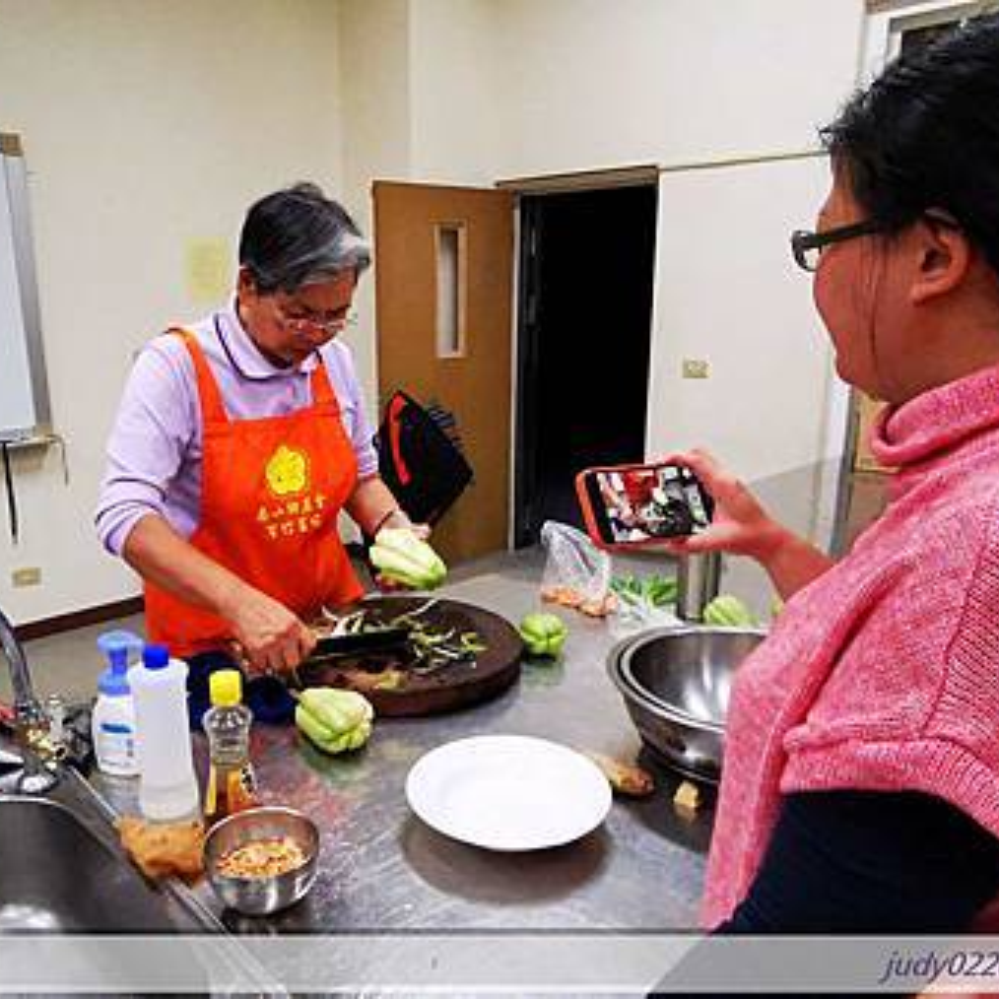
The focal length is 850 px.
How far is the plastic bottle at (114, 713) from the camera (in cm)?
118.2
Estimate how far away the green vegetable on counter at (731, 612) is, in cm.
162.4
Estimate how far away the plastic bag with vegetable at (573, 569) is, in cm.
193.8
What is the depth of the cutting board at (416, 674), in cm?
144.1
